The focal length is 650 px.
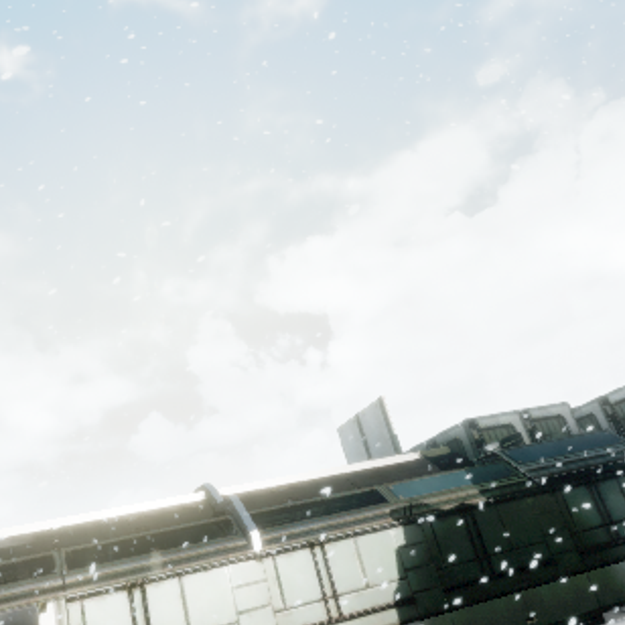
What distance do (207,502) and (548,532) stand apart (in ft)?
25.2

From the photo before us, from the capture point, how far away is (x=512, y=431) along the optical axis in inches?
729

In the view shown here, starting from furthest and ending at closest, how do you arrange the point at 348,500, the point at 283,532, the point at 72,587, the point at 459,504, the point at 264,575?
the point at 348,500 → the point at 459,504 → the point at 283,532 → the point at 264,575 → the point at 72,587

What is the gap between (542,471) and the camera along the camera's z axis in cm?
1531

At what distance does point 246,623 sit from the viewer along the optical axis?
464 inches

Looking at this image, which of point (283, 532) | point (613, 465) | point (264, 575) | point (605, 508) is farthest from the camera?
point (613, 465)

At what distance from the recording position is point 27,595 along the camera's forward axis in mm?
10976

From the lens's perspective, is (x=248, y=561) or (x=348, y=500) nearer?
(x=248, y=561)

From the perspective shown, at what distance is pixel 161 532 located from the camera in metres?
13.5

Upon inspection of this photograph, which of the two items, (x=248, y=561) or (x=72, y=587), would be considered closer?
(x=72, y=587)

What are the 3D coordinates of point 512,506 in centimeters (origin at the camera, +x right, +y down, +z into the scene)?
(431, 437, 1508)

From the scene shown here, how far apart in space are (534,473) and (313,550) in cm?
552

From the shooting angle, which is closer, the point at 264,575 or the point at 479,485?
the point at 264,575

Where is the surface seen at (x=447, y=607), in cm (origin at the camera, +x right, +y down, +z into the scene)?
(259, 595, 1342)

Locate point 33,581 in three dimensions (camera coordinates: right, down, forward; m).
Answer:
(-5.10, 4.92, 11.30)

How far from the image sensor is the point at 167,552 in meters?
12.4

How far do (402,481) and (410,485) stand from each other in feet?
0.72

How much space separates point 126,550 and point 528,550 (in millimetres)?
9700

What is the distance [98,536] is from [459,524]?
7743 millimetres

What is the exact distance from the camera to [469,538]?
563 inches

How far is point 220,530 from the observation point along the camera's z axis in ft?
47.3

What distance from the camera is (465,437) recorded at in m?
18.2

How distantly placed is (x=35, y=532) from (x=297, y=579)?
5.83m
